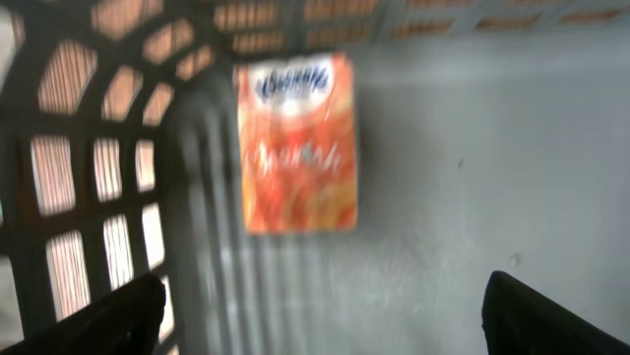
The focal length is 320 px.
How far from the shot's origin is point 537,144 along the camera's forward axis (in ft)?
0.548

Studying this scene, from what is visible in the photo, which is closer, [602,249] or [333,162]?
[333,162]

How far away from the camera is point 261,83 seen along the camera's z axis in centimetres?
14.0

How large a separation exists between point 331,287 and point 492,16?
14.7 centimetres

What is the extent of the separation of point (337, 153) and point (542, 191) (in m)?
0.117

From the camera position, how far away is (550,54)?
0.159 meters

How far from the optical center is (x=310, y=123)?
0.459ft

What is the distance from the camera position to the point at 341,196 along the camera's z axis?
0.144 m

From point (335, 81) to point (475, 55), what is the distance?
0.248 ft

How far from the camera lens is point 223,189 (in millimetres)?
166

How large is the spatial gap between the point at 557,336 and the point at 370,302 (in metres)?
0.116

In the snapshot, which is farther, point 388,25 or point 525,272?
point 525,272

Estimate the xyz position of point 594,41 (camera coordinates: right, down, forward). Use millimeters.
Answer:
(138, -68, 157)

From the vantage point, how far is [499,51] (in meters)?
0.157

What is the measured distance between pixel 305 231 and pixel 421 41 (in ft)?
0.360

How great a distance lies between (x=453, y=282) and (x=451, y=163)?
66 mm

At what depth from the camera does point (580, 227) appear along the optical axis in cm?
17.1

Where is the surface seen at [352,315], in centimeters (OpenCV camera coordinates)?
(2.0, 7.6, 17.6)

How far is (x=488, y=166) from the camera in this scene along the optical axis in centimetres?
16.8

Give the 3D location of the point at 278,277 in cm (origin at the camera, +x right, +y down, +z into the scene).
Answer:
(-2.1, 5.4, 17.4)

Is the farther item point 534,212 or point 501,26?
point 534,212
